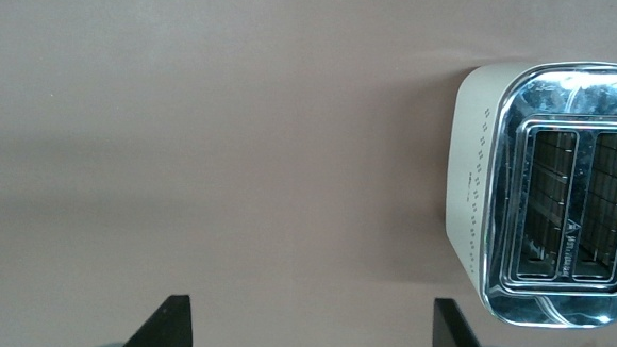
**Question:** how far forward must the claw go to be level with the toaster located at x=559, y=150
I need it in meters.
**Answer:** Around 0.205 m

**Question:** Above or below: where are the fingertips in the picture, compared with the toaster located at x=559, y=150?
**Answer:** Below

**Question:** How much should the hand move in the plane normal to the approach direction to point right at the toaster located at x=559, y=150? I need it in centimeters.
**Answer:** 20.5 cm to the right, then 4.2 cm up

